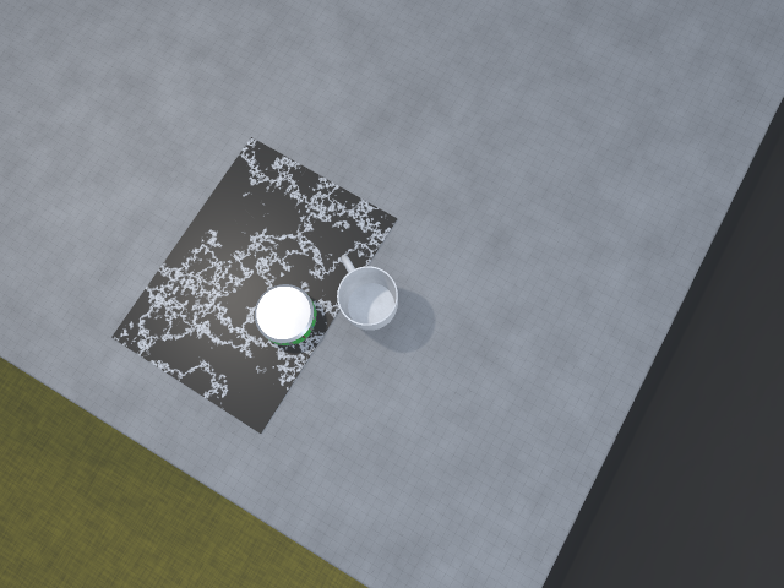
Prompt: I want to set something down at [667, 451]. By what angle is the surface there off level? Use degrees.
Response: 90

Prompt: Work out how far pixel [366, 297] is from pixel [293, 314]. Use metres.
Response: 0.11

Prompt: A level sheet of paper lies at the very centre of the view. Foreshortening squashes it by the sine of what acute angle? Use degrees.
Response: 76

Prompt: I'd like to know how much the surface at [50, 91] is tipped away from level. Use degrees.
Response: 0

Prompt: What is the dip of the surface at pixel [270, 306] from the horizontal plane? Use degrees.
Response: 0

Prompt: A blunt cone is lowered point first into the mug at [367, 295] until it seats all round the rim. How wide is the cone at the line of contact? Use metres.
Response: 0.08

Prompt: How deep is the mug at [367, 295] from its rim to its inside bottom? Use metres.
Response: 0.06

